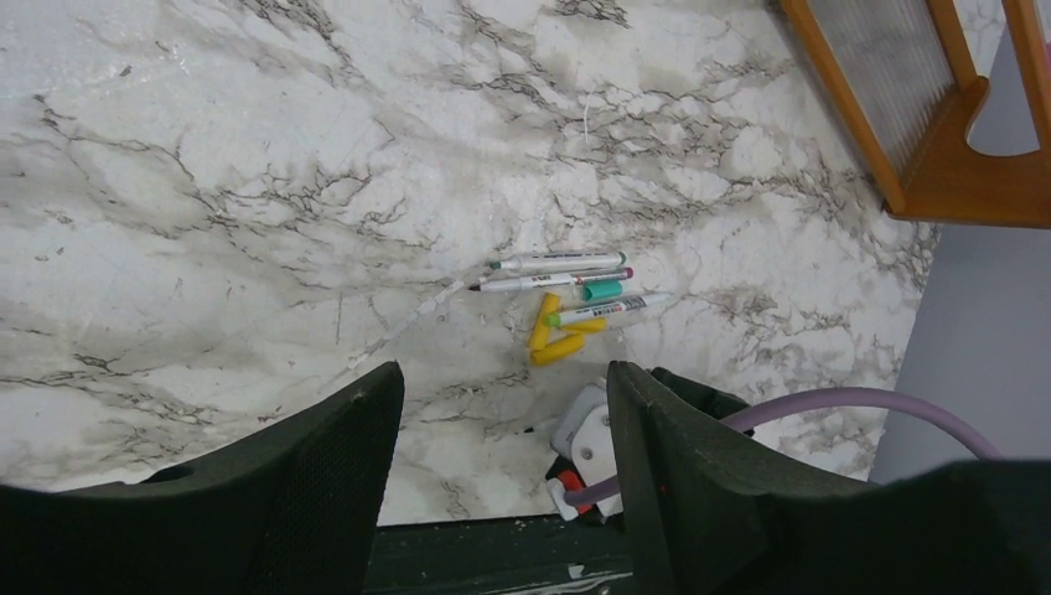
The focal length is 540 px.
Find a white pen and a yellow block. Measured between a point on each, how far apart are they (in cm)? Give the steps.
White pen: at (553, 279), depth ≈ 38.1 cm
Yellow block: at (542, 331), depth ≈ 38.5 cm
Gap across the image ≈ 3.8 cm
Depth gap = 38.5 - 38.1 = 0.4 cm
Distance = √(gap across the image² + depth gap²) = √(3.8² + 0.4²) = 3.8 cm
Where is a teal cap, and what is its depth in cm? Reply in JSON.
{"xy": [604, 290], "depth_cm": 40.7}
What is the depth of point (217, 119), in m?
0.270
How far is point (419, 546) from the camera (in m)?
0.380
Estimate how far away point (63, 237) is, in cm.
24.9
